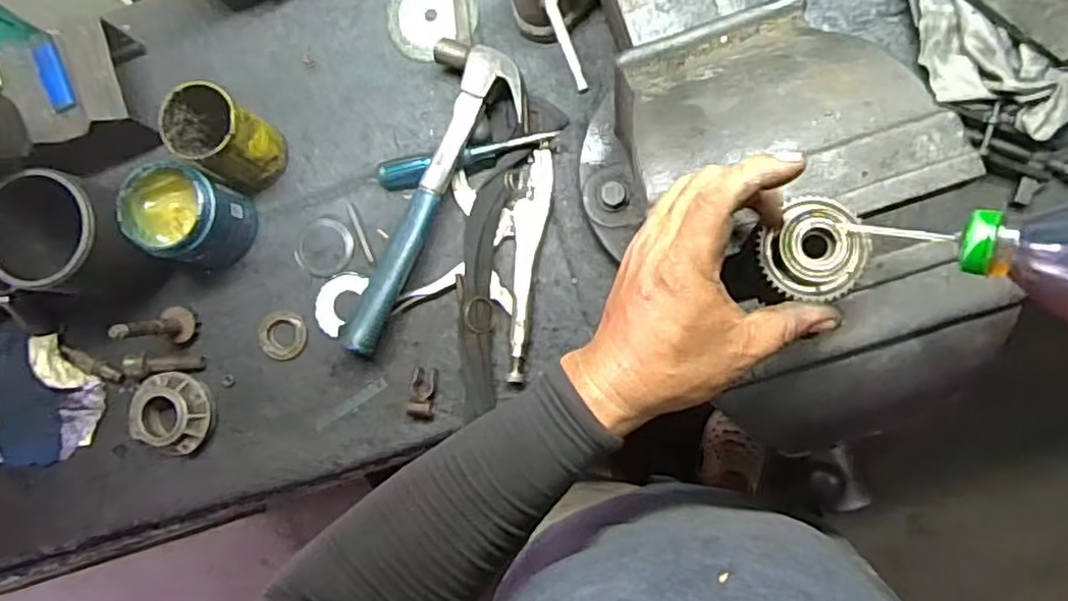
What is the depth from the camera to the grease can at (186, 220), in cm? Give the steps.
Edges: (116, 214), (257, 214)
Real span across the view: about 14.3 cm
Span in pixels = 257 - 116 = 141 px
Focal length: about 680 px
Distance from the camera = focal length * real span / span in pixels = 680 * 14.3 / 141 = 69.0 cm
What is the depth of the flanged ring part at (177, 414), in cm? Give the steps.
Edges: (127, 413), (216, 414)
Real span across the view: about 9.4 cm
Span in pixels = sqrt((216 - 127)^2 + (414 - 413)^2) = 89 px
Distance from the camera = focal length * real span / span in pixels = 680 * 9.4 / 89 = 71.8 cm
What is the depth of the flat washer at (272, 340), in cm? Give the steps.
Edges: (257, 336), (307, 336)
Real span across the view: about 5.4 cm
Span in pixels = 307 - 257 = 50 px
Distance from the camera = focal length * real span / span in pixels = 680 * 5.4 / 50 = 73.4 cm
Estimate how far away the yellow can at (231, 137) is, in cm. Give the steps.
Edges: (162, 102), (285, 169)
Real span across the view: about 14.2 cm
Span in pixels = sqrt((285 - 162)^2 + (169 - 102)^2) = 140 px
Distance from the camera = focal length * real span / span in pixels = 680 * 14.2 / 140 = 69.0 cm
